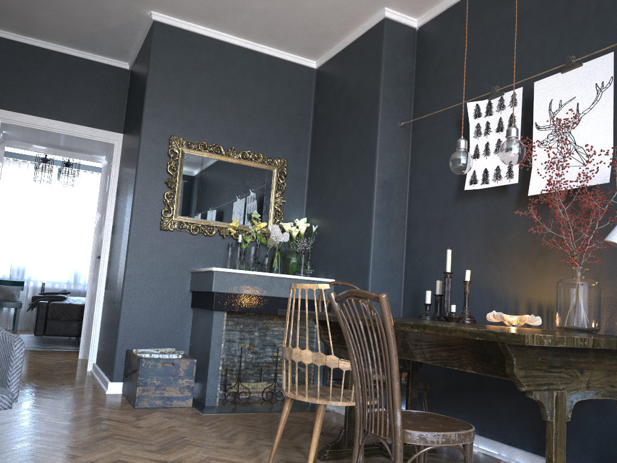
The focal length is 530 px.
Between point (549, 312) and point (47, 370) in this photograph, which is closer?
point (549, 312)

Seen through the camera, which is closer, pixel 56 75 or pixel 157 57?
pixel 157 57

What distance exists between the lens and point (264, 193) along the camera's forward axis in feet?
15.2

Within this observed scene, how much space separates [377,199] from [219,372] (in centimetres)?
169

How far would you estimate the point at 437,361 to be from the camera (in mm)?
2058

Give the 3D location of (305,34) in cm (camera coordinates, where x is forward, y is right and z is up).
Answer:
(448, -3, 172)

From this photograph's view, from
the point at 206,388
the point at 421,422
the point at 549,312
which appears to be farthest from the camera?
the point at 206,388

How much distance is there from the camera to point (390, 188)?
3.94 meters

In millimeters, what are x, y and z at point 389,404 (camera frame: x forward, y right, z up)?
(1643, 249, -506)

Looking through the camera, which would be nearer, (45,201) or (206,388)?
(206,388)

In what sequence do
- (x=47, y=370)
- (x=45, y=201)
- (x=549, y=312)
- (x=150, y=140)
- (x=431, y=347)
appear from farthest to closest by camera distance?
(x=45, y=201) > (x=47, y=370) > (x=150, y=140) > (x=549, y=312) > (x=431, y=347)

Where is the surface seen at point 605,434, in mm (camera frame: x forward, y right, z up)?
(2459, 1366, -894)

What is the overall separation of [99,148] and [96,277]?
139 cm

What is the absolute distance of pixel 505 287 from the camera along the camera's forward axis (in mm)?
3081

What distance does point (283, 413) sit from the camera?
7.69ft

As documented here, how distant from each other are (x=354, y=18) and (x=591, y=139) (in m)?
2.26

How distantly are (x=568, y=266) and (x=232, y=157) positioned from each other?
2785 millimetres

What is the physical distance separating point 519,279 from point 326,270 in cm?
172

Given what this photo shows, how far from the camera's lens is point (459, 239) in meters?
3.46

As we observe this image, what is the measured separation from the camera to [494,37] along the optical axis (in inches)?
134

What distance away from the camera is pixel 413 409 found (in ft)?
9.61

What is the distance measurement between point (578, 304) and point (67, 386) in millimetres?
3608

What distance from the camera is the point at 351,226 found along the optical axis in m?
4.09
